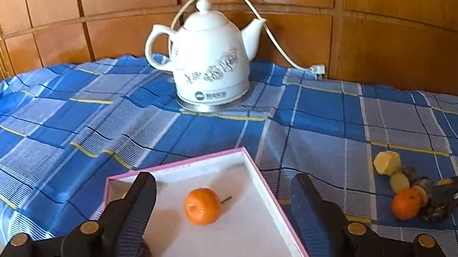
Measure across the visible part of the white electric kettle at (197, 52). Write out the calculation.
Real span ≈ 20.5 cm
Edge pixels: (149, 35), (249, 72)
Span in pixels = √((249 - 149)² + (72 - 35)²) = 107 px
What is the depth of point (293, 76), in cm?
57.7
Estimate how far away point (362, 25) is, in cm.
49.4
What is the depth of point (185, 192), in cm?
31.1
